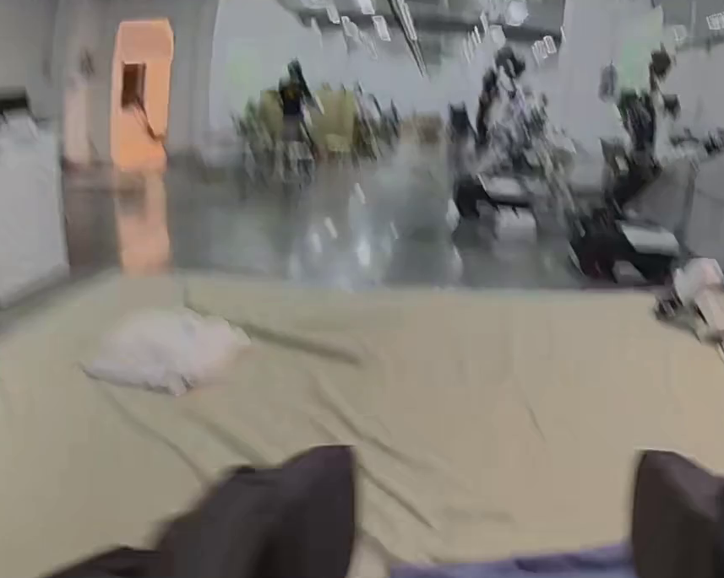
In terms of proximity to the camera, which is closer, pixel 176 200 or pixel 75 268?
pixel 75 268

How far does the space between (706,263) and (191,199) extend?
15.402ft

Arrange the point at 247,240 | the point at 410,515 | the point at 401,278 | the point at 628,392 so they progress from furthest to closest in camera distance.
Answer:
the point at 247,240
the point at 401,278
the point at 628,392
the point at 410,515

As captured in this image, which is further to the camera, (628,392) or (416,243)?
(416,243)

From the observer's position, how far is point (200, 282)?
4.202 ft

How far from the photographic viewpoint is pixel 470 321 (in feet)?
3.485

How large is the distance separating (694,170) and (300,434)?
12.327 ft

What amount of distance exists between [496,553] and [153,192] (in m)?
5.341

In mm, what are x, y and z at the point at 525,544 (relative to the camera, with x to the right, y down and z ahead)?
(168, 298, 477)

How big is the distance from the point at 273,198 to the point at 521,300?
3976 mm

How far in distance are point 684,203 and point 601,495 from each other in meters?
3.696

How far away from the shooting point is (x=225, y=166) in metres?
6.491

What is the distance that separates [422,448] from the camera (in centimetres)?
65.4

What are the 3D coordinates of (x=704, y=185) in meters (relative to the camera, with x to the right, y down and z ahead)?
(2.549, -0.781, 2.891)

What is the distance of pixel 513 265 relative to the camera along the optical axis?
9.854 ft

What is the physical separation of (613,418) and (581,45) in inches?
239.38

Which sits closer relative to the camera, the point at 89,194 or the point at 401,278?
the point at 401,278

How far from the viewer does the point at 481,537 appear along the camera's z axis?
49.5 cm

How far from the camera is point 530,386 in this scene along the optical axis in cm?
79.8

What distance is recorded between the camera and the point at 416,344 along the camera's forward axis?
956 mm

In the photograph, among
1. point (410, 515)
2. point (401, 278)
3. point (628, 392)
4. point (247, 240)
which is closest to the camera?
point (410, 515)

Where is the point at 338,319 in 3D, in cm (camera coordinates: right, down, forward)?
(-5.4, 6.7, 107.0)

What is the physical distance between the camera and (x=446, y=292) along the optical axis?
124.9 cm
